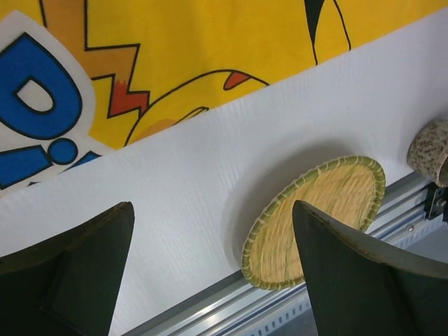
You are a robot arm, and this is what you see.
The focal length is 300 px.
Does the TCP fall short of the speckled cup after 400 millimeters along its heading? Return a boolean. false
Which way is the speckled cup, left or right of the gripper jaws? I'm going with right.
